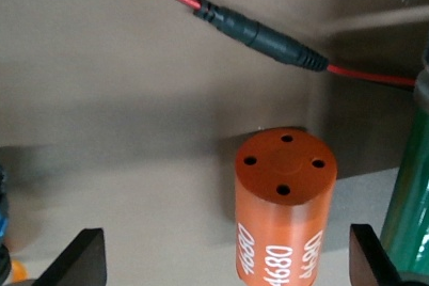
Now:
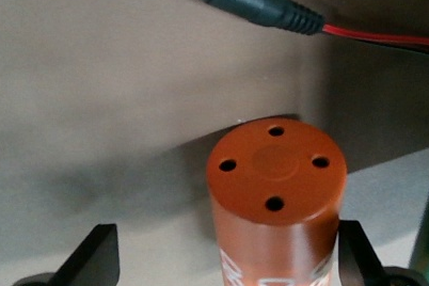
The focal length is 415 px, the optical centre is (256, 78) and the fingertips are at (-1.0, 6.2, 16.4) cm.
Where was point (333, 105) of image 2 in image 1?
[331, 122]
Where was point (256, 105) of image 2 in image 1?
[274, 117]
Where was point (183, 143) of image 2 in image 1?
[217, 141]
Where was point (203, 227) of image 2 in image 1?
[223, 208]
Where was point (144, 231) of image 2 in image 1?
[178, 205]
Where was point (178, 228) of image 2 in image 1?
[204, 207]
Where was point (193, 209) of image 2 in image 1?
[219, 193]
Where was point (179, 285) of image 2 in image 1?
[199, 254]
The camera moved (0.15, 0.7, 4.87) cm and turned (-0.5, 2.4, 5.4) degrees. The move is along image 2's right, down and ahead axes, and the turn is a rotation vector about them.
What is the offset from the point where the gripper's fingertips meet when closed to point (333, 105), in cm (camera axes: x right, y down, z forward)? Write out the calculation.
Match in image 1: (331, 122)
Lens distortion: small
Corrected for the turn = (331, 122) rotated by (0.5, -2.4, -5.4) degrees = (317, 112)
Parallax in x = 317 - 333 = -16 px
Pixels from centre = 317 - 256 = 61 px
Depth = (focal length * move right - pixels from centre * move ahead) / parallax = (415 * 0.15 - 61 * 4.87) / (-16) = (62.25 - 297.07) / (-16) = -234.82 / (-16) = 14.7 cm
Right of the camera = (x - centre x) * depth / focal length = (333 - 256) * 14.7 / 415 = 2.7 cm
Down from the camera = (y - centre y) * depth / focal length = (105 - 78) * 14.7 / 415 = 1.0 cm
From the fingertips = (right, down, depth) - fingertips = (2.7, 1.0, 14.7) - (-1.0, 6.2, 16.4) = (3.7, -5.2, -1.7) cm
Between the fingers? no
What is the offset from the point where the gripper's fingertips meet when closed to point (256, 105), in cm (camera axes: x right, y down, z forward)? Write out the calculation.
Match in image 1: (274, 117)
Lens distortion: small
Corrected for the turn = (274, 117) rotated by (0.5, -2.4, -5.4) degrees = (260, 112)
Parallax in y = 112 - 105 = 7 px, too small to triangulate
Depth ~ 14.6 cm
Right of the camera = (x - centre x) * depth / focal length = (256 - 256) * 14.6 / 415 = 0.0 cm
Down from the camera = (y - centre y) * depth / focal length = (105 - 78) * 14.6 / 415 = 0.9 cm
From the fingertips = (right, down, depth) - fingertips = (0.0, 0.9, 14.6) - (-1.0, 6.2, 16.4) = (1.0, -5.3, -1.8) cm
Between the fingers? no
